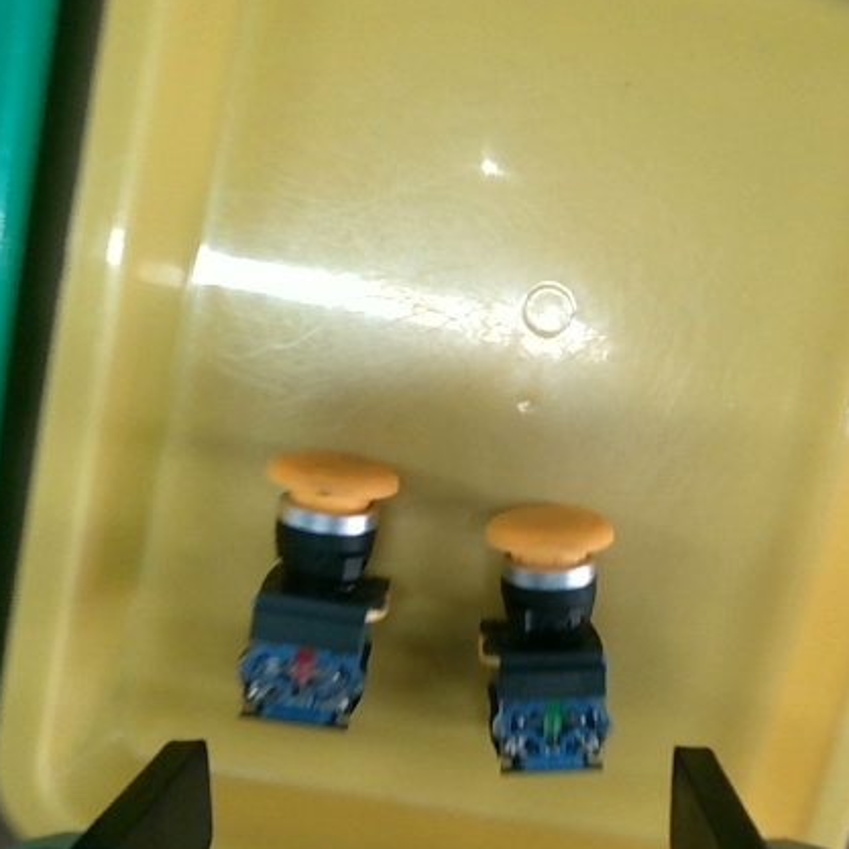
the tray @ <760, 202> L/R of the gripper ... right
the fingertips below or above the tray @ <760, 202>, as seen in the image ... below
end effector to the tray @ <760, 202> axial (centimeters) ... 10.1
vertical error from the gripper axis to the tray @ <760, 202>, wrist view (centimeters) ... up: 13.7
